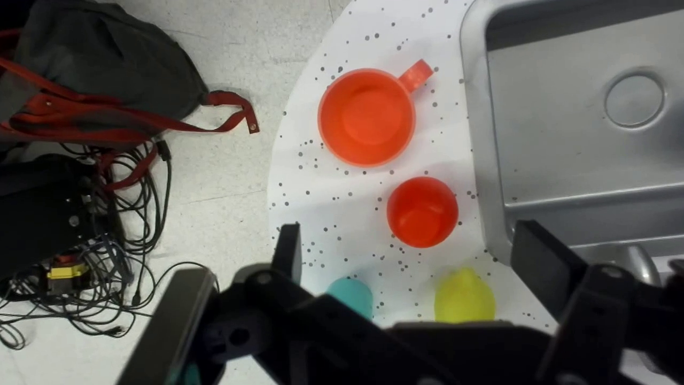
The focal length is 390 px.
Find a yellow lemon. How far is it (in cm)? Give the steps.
Position in the image: (464, 297)
Opposite edges: (435, 297), (492, 292)
Size in pixels = √((492 − 435)² + (297 − 292)²) = 57 px
Physical size ≈ 3.8 cm
Depth = focal length × physical size / size in pixels = 390 × 3.8 / 57 = 26.0 cm
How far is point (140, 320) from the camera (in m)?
1.079
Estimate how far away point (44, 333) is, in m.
1.164
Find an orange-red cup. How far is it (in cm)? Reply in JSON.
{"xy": [366, 108], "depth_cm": 27.0}
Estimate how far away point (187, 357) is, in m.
0.084
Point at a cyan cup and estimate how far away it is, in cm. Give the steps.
Position in the image: (352, 293)
Opposite edges: (334, 281), (372, 305)
Size in pixels = √((372 − 334)² + (305 − 281)²) = 45 px
Physical size ≈ 3.4 cm
Depth = focal length × physical size / size in pixels = 390 × 3.4 / 45 = 29.5 cm
